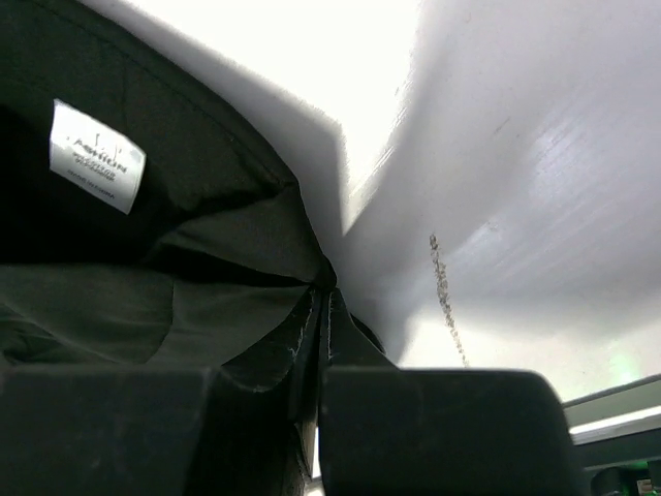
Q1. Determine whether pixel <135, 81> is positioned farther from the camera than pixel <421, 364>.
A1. no

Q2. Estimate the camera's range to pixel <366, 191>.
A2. 0.116 meters

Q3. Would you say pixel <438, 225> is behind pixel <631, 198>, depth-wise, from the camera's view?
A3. yes

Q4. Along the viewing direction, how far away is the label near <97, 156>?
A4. 0.128 meters

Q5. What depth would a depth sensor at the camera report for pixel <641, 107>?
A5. 0.080 meters

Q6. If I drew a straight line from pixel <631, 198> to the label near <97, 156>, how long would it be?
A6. 0.150 meters

